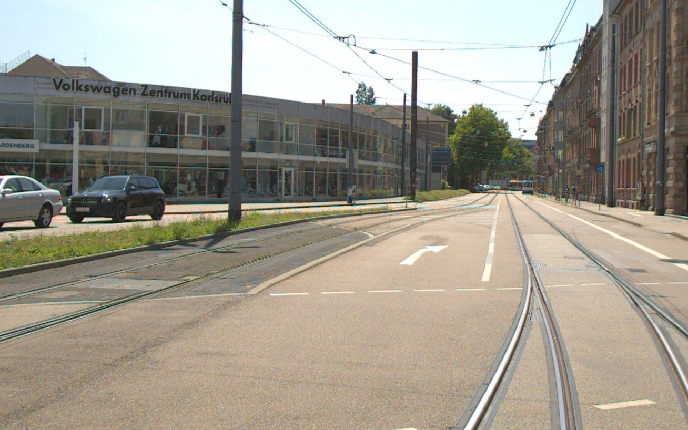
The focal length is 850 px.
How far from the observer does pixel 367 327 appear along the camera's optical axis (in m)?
9.25

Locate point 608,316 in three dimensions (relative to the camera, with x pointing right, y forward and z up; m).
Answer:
(3.22, 10.22, -1.18)

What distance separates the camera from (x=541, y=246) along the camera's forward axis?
22.5m

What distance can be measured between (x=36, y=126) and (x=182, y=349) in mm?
48401

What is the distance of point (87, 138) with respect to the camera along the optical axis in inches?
2296

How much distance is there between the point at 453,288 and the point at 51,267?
636cm

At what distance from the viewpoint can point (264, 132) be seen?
6727cm

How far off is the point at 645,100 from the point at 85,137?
120 ft

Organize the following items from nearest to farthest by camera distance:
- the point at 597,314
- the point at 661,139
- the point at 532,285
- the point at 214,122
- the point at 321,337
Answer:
the point at 321,337
the point at 597,314
the point at 532,285
the point at 661,139
the point at 214,122

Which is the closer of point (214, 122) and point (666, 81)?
point (666, 81)

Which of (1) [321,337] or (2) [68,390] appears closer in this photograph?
(2) [68,390]

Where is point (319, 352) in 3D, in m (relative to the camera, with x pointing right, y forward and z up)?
(-0.22, 7.74, -1.19)

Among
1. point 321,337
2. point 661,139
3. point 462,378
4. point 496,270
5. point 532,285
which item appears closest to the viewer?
point 462,378

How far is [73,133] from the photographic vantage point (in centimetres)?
5300

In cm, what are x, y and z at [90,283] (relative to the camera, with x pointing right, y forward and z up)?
(-369, 1268, -95)

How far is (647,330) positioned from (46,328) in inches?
251

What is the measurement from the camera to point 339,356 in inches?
302

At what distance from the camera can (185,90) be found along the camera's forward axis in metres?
56.4

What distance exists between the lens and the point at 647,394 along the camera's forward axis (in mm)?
6417

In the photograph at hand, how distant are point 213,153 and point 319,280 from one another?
46.2 m

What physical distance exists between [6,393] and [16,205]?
65.1 ft

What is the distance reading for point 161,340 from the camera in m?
8.16

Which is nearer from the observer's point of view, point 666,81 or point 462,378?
point 462,378
